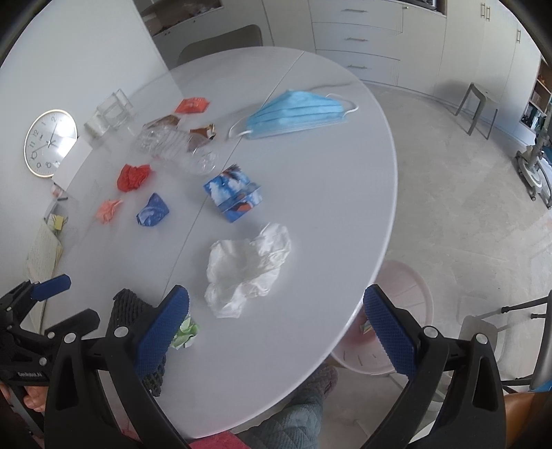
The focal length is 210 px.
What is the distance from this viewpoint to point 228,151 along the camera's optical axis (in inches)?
12.78

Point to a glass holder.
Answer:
(112, 110)

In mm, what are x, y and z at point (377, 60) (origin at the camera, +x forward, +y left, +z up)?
(1310, -931, 1517)

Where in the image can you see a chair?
(220, 41)

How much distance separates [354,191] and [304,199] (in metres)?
0.07

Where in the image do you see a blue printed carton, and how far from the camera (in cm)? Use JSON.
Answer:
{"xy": [236, 195], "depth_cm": 23.5}

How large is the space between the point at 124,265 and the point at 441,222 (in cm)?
133.3

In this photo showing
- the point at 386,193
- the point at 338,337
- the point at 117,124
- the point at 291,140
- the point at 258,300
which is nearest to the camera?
the point at 338,337

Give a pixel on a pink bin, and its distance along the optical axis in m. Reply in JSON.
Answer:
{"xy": [412, 288], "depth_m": 0.407}

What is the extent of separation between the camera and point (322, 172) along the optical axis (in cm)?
27.0

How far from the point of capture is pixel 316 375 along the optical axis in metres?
0.72

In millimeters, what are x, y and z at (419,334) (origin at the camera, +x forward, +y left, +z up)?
(62, -57, -42)

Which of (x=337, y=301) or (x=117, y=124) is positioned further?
(x=117, y=124)

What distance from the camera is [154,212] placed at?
0.27 metres

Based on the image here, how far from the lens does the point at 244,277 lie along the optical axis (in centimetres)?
22.1

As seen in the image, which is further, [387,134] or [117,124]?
[117,124]

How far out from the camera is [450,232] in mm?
883

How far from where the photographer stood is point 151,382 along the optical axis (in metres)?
0.17

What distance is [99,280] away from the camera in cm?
26.9

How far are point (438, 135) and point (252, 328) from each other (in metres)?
1.82

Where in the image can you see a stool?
(477, 107)

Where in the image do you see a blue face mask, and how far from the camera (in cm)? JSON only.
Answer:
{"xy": [296, 112], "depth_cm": 29.8}

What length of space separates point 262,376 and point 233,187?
0.21m
